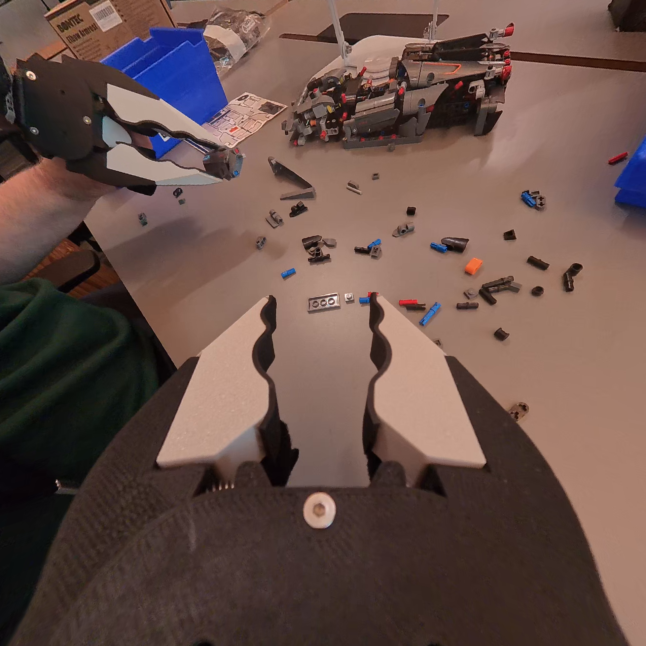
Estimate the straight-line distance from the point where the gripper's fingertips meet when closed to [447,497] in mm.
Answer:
112

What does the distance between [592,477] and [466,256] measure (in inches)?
7.09

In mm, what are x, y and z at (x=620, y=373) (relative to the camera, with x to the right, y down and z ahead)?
(200, 34, 182)

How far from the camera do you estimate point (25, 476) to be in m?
0.192

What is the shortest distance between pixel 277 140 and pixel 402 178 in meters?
0.232

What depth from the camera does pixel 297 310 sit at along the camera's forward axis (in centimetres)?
27.2

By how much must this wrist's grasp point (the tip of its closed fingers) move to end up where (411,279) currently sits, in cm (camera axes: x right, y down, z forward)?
(8.3, -2.7, 10.3)

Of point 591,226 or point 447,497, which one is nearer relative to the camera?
point 447,497

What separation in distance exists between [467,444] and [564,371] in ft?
0.606

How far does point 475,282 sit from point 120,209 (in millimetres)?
541

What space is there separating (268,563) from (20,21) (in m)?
8.467

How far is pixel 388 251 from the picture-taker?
277 mm

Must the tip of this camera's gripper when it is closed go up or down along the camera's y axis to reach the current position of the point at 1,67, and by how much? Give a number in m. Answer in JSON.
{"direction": "up", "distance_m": 0.162}

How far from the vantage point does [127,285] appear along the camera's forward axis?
357 millimetres

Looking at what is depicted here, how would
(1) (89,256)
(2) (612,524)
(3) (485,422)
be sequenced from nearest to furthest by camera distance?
(3) (485,422), (2) (612,524), (1) (89,256)

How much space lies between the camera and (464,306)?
8.89 inches

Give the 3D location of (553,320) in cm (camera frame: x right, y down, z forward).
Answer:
(17.7, -0.2, 20.7)

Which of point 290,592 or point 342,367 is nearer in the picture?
point 290,592

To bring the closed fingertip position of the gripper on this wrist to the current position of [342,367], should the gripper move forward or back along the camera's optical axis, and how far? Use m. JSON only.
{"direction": "forward", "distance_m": 0.081}

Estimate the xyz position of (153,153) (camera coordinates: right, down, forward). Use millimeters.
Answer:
(-193, -193, 308)

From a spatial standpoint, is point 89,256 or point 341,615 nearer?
point 341,615

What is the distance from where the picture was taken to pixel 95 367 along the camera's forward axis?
255 mm

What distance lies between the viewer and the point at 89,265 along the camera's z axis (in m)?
0.512

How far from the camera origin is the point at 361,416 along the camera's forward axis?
21.2 cm

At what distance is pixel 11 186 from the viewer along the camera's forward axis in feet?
0.985

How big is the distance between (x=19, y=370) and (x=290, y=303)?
22.2 cm

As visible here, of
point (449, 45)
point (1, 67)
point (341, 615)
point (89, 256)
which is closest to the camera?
point (341, 615)
